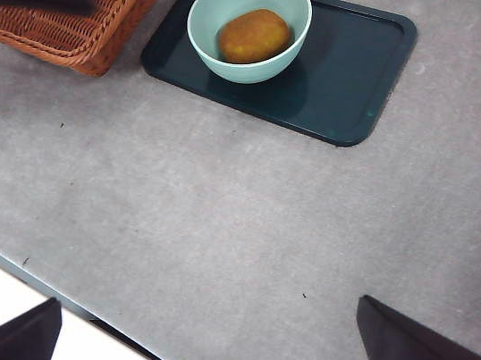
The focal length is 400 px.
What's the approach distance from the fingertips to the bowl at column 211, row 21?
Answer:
Close to 362 millimetres.
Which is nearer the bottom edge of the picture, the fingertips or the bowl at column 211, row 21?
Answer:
The fingertips are nearer the bottom of the picture than the bowl at column 211, row 21.
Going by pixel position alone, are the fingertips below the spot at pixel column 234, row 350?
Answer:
No.
